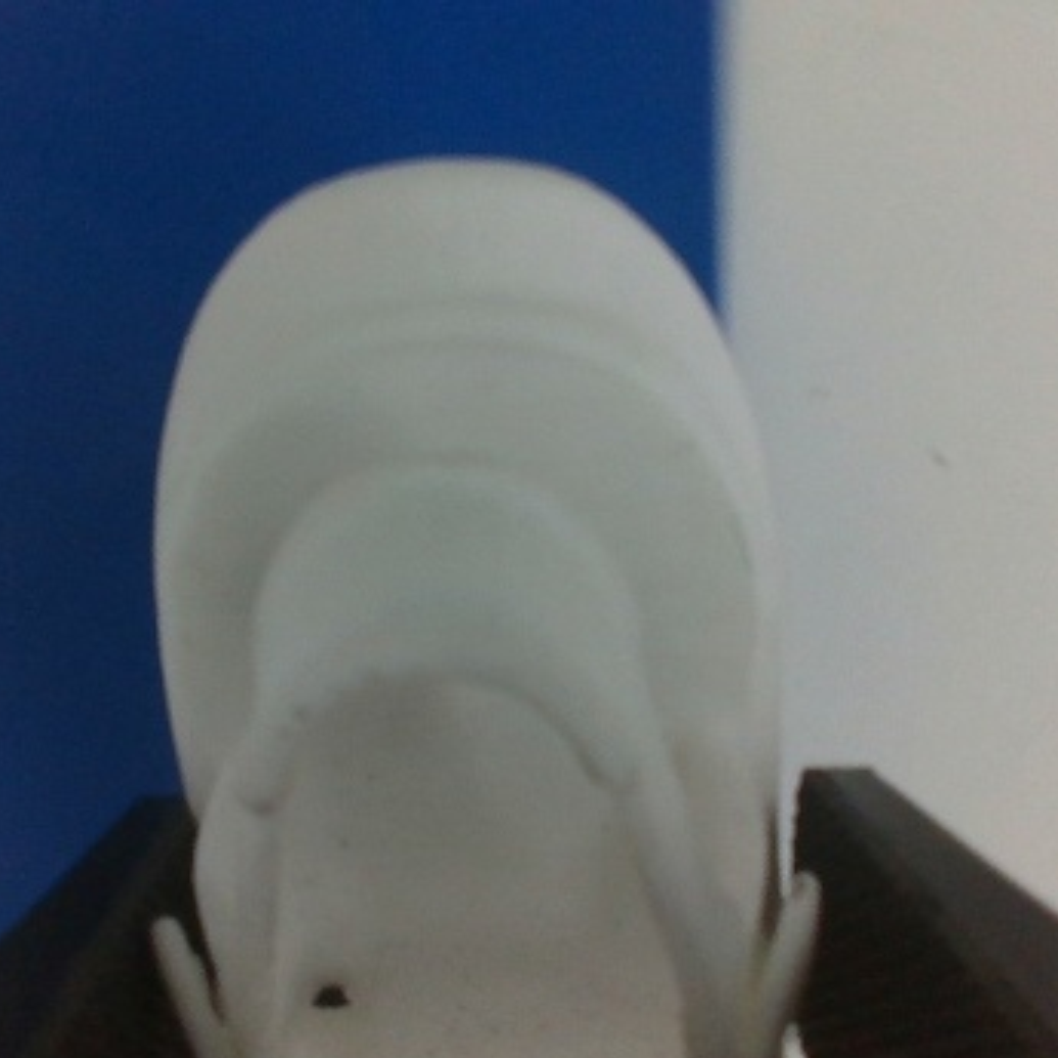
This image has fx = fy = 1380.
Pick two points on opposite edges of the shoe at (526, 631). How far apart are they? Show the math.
Actual size: about 6.8 cm
Endpoints: (161, 631), (771, 631)
Size in the image = 771 - 161 = 610 px
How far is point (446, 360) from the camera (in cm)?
13.4
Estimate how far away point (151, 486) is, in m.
0.179
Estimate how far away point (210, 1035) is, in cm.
10.9
